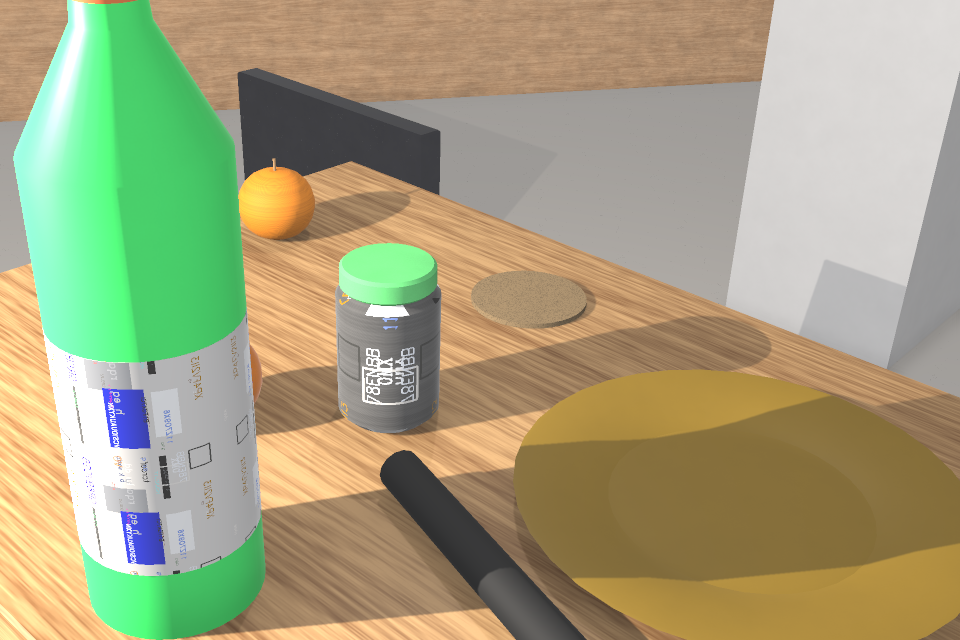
Which has more distance from the camera: the coaster at pixel (528, 299) or the plate at pixel (743, 509)?
Answer: I'd go with the coaster.
The jar at pixel (388, 337) closer than 80 cm to the lens? Return a boolean.
Answer: true
In the actual world, the plate at pixel (743, 509) is how far from the jar at pixel (388, 337)?
Answer: Around 22.7 cm.
closer to camera: the surface at (435, 120) or the surface at (959, 410)?
Answer: The surface at (959, 410) is closer to the camera.
Looking at this photo, would you say the surface at (381, 419) is nearer to the camera than the surface at (952, 389)? Return a boolean.
Answer: true
So how far away from us is the surface at (624, 482) in this picture?
Answer: Roughly 65.2 cm from the viewpoint.
depth of the surface at (903, 470)
Answer: Maybe 66.0 cm.
